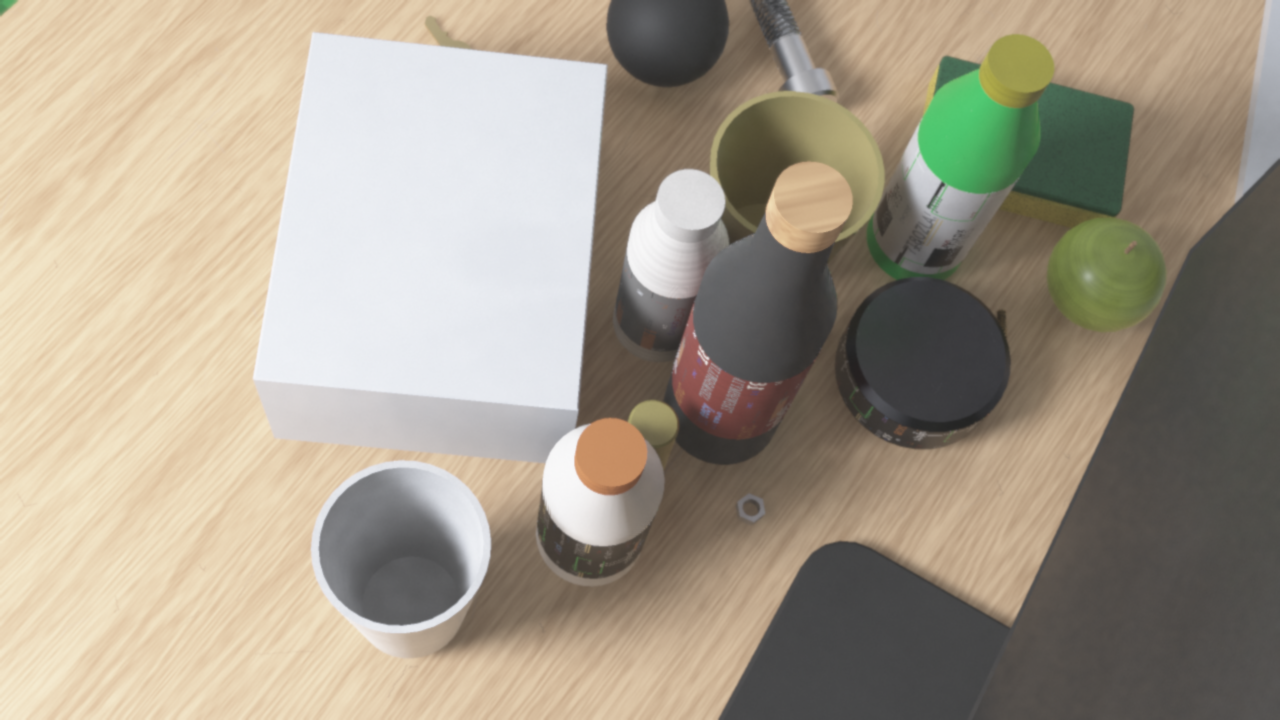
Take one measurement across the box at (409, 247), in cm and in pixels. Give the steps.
True size ≈ 14.5 cm
Opposite edges: (278, 233), (589, 268)
Size in the image = √((589 − 278)² + (268 − 233)²) = 313 px
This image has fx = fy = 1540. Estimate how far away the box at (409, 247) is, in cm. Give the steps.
Depth = focal length × true size ÷ size in the image = 1540 × 14.5 ÷ 313 = 71.3 cm
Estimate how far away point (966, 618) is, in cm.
75.1
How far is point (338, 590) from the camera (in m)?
0.66
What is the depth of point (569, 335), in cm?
70.8
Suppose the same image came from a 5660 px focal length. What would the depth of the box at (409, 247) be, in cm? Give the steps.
Depth = focal length × true size ÷ size in the image = 5660 × 14.5 ÷ 313 = 262.2 cm
